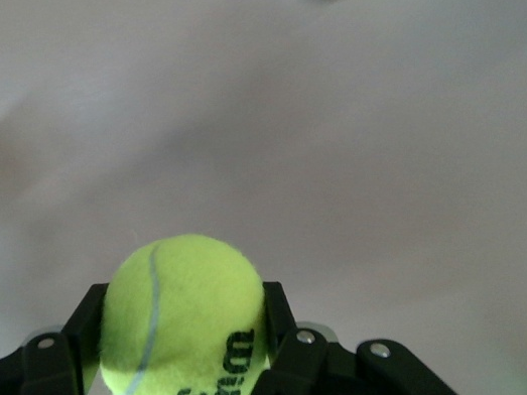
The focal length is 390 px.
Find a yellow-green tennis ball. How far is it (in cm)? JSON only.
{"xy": [183, 311], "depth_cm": 11.8}
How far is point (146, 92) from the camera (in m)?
0.379
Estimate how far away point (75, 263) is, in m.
0.492
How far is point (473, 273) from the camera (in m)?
0.394
